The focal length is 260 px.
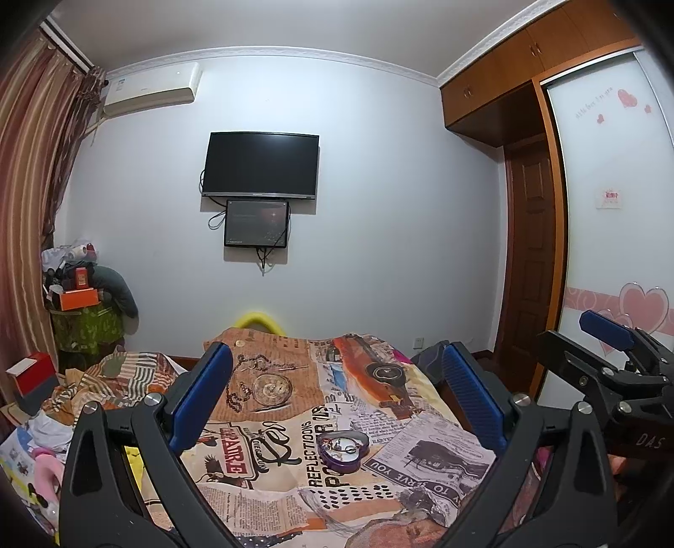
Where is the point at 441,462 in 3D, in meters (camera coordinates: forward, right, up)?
(0.363, 0.196, -0.360)

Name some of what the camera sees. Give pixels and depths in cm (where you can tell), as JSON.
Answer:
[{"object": "wall-mounted TV", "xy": [261, 165], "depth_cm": 147.5}, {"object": "piled laundry basket", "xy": [84, 308]}, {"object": "wardrobe", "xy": [611, 190]}, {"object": "printed bedspread", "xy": [270, 476], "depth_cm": 34.1}, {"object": "purple heart-shaped jewelry box", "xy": [343, 452], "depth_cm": 39.7}]

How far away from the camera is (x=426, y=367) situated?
1.60 meters

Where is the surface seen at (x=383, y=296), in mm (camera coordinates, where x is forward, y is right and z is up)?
(1819, 324, -177)

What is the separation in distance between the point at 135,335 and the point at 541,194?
328.6cm

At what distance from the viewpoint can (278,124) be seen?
1.54 meters

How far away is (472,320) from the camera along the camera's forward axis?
2056 mm

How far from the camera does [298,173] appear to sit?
1537 mm

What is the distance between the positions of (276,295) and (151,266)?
906mm

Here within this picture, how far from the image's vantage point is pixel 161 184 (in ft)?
4.56

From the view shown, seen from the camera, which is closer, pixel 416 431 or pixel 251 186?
pixel 416 431

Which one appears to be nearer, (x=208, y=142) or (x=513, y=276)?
(x=208, y=142)

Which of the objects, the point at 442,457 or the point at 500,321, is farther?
the point at 500,321

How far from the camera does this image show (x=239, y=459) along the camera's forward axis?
364 millimetres

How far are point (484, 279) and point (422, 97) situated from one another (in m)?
1.67

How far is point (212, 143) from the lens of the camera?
137.8 centimetres

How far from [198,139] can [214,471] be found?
71.82 inches

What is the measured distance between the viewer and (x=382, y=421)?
20.77 inches
